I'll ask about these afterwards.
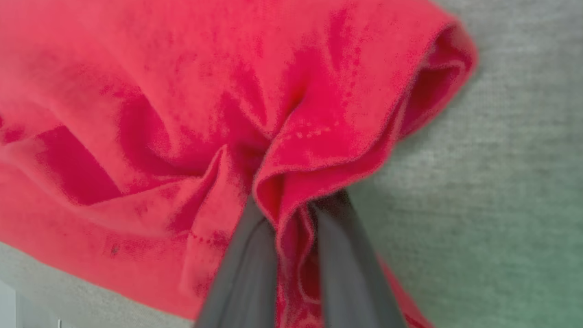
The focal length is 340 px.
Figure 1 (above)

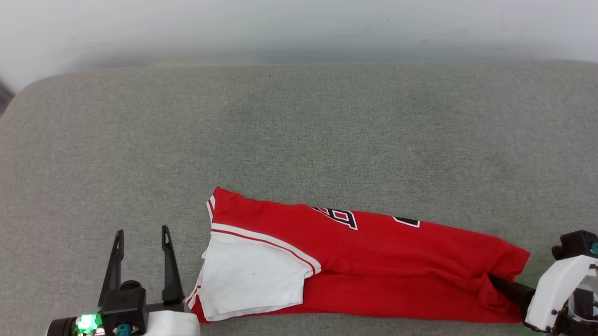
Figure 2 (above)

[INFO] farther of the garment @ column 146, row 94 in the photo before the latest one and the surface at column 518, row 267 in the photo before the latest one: the garment @ column 146, row 94 in the photo before the latest one
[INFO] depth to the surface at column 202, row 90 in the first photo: 102mm
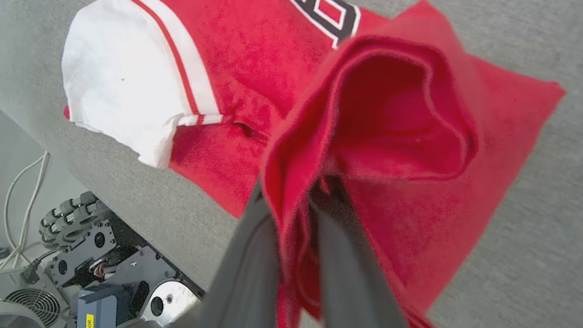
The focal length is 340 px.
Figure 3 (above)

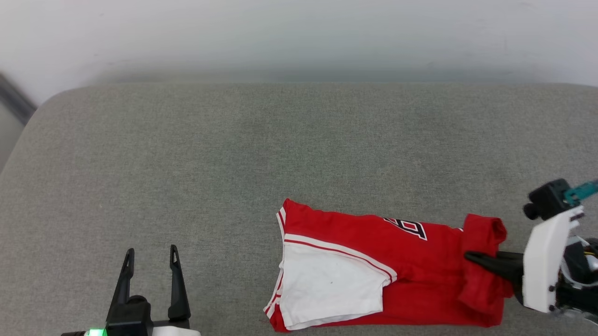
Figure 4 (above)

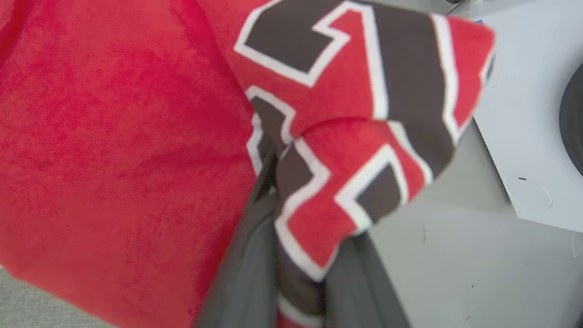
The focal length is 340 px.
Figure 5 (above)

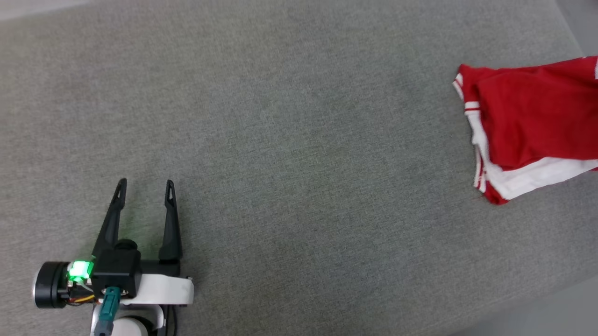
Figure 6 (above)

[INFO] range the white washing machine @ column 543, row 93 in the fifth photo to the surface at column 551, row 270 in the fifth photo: 611mm
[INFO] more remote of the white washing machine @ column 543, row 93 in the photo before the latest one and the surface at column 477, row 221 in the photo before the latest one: the surface at column 477, row 221 in the photo before the latest one
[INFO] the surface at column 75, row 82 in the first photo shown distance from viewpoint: 135mm
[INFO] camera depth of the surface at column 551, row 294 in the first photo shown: 74mm
